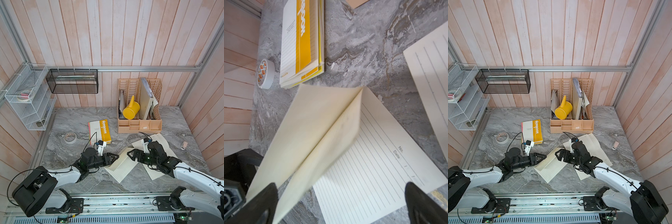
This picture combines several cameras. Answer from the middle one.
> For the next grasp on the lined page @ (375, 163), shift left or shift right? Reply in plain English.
From the hand's current position, the lined page @ (375, 163) is to the right.
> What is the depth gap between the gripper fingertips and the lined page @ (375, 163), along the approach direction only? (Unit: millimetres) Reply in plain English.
Counting only the direction the gripper points, the lined page @ (375, 163) is ahead of the jaw tips by 73 millimetres.
